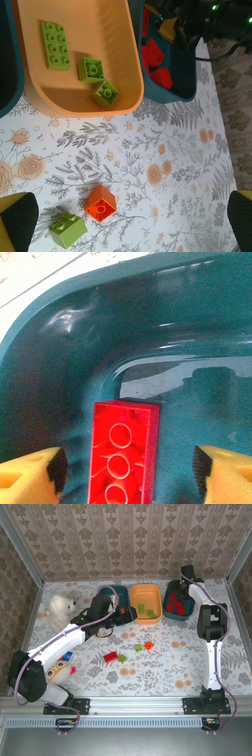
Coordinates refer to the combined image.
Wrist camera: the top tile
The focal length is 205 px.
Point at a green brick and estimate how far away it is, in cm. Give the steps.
Position in the image: (68, 230)
Edges: (54, 241), (81, 217)
Apparent span = √((81 - 54)² + (241 - 217)²) = 36 px
Real span ≈ 4.2 cm
Depth = focal length · real span / apparent span = 205 · 4.2 / 36 = 23.9 cm
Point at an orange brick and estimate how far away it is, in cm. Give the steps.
Position in the image: (100, 203)
Edges: (89, 215), (111, 193)
Apparent span = √((111 - 89)² + (215 - 193)²) = 31 px
Real span ≈ 4.2 cm
Depth = focal length · real span / apparent span = 205 · 4.2 / 31 = 27.8 cm
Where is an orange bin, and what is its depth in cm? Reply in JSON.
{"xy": [100, 31], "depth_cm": 34.9}
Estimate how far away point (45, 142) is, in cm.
26.4
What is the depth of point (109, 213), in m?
0.28
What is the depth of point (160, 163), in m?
0.40
